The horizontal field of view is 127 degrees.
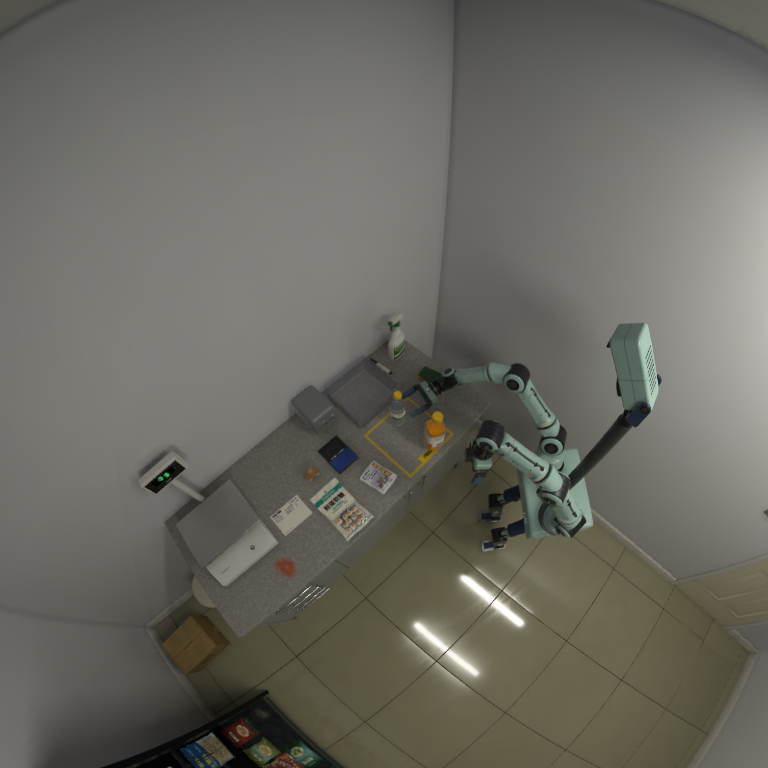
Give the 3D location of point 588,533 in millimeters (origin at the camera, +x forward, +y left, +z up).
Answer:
(1969, -1425, -1042)

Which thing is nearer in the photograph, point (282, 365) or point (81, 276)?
point (81, 276)

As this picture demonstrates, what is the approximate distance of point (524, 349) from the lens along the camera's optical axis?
167.4 cm

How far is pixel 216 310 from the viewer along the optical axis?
0.949 meters

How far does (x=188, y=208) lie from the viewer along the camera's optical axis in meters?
0.692

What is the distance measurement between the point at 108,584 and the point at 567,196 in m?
2.647

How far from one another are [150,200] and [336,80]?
60.7cm

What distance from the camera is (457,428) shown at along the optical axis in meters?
1.498

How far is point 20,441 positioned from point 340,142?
1310 mm

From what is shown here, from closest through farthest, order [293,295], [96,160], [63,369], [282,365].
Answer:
[96,160] < [63,369] < [293,295] < [282,365]

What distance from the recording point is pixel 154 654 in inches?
55.41

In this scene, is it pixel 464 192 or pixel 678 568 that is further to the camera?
pixel 678 568

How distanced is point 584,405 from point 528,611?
133.9 centimetres

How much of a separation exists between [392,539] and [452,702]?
1169 mm

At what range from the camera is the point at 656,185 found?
2.364ft

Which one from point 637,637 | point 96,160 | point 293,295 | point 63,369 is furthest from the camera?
point 637,637

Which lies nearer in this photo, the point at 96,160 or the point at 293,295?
the point at 96,160

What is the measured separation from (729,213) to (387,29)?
3.852 ft

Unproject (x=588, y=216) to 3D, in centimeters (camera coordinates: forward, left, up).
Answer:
(98.9, -73.1, 59.9)

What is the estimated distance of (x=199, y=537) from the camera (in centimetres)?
113.8

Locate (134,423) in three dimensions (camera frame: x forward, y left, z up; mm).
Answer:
(916, 808, -128)

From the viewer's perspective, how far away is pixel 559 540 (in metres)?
1.970

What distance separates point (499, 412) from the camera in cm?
218.0
